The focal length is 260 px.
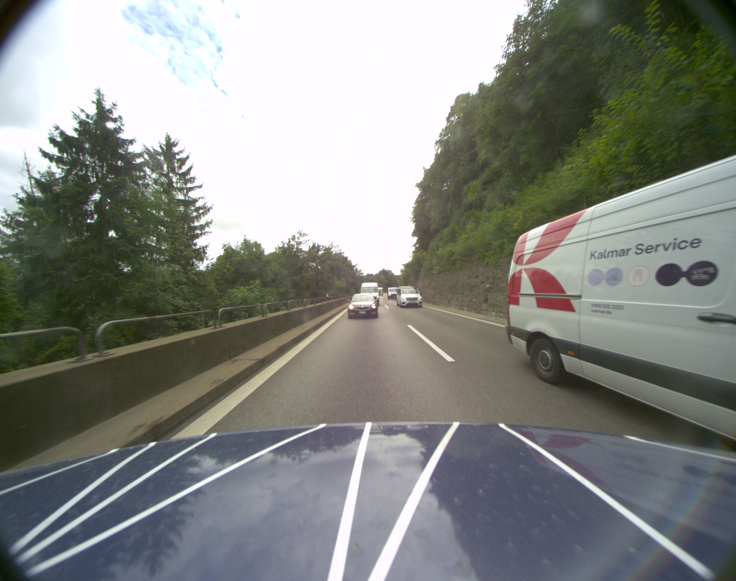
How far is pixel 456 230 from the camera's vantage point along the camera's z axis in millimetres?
32657

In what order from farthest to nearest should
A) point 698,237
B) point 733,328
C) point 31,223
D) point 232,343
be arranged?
1. point 31,223
2. point 232,343
3. point 698,237
4. point 733,328

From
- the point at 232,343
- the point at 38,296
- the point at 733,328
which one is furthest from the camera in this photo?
the point at 38,296

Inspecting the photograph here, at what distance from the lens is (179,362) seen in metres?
4.13

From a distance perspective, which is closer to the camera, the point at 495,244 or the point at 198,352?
the point at 198,352

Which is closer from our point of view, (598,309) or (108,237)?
(598,309)

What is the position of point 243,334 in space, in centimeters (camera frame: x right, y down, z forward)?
(-303, 98, 622)

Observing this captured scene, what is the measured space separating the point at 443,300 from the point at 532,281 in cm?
1844

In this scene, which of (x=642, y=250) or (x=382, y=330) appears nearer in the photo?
(x=642, y=250)

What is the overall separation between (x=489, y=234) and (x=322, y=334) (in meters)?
11.4

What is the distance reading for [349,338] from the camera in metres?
9.14

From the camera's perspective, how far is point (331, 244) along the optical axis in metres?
49.4

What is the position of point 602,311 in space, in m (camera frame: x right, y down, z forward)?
(2.70, 0.20, 2.98)

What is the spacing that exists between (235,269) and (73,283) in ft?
29.5

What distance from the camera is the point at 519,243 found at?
4.88 metres

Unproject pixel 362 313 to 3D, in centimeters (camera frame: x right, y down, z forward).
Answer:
(-37, 113, 1450)

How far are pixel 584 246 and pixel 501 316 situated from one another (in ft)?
7.10

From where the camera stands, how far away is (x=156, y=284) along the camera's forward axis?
1093 cm

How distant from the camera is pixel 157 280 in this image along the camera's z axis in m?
12.8

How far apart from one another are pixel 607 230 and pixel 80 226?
1673cm

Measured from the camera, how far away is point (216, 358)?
16.8 feet

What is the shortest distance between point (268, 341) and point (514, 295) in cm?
652

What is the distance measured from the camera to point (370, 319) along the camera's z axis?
605 inches
